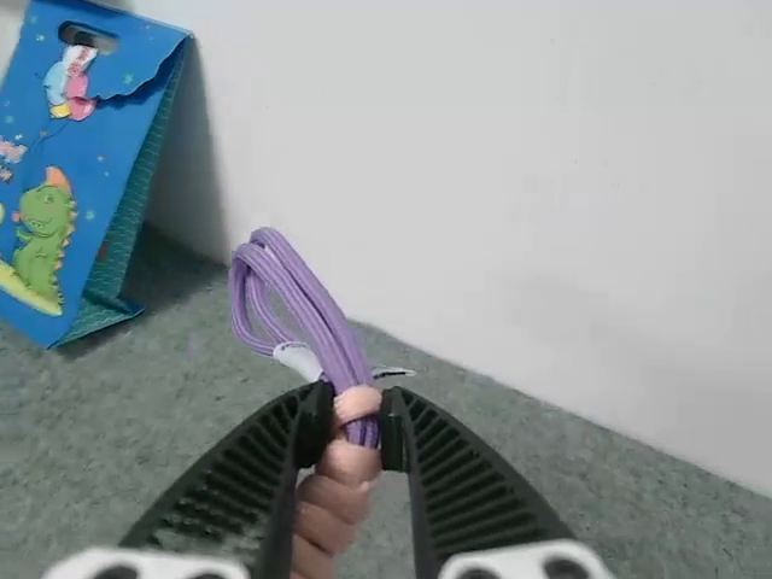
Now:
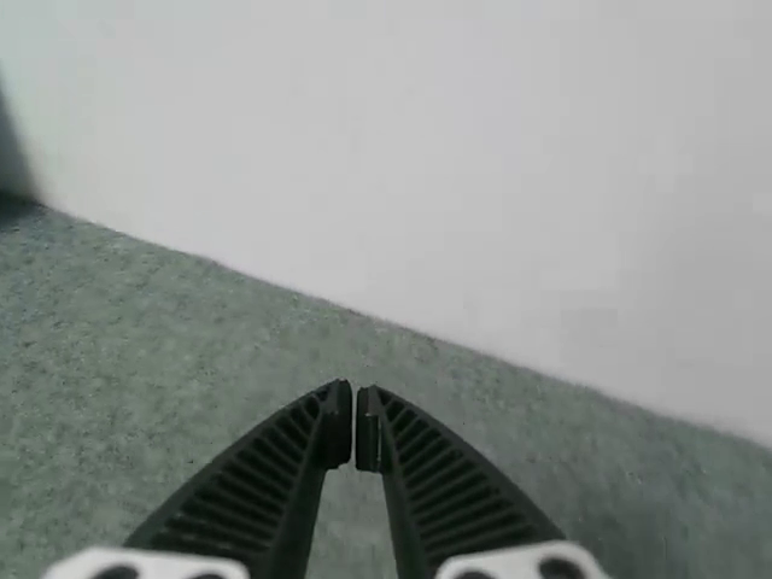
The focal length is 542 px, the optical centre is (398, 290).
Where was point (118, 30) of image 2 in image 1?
[329, 121]
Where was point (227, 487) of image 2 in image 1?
on the gripper
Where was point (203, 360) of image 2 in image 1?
hidden
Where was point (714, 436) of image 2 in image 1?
out of view
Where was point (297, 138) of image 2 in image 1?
[484, 220]
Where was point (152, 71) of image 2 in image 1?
[353, 157]
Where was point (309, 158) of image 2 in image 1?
[494, 239]
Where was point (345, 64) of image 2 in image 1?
[546, 154]
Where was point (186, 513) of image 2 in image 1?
on the gripper
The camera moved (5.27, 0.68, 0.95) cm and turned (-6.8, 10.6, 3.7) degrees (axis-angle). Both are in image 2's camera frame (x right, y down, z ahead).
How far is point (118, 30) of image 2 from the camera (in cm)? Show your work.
Match in image 1: (329, 121)
Lens distortion: small
Without the rotation = (329, 121) rotated by (6.8, -10.6, -3.7) degrees = (203, 46)
Disparity in x = 203 − 118 = 85 px
Pixels from centre = 203 − 398 = -195 px
Depth = (focal length × move right − pixels from centre × move ahead) ÷ disparity = (542 × 5.27 − (-195) × 0.95) ÷ 85 = (2856.34 − (-185.25)) ÷ 85 = 3041.59 ÷ 85 = 35.8 cm
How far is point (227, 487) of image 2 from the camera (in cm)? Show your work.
Match in image 1: it moves with the camera, so can't triangulate
Depth by eye ≈ 8.8 cm
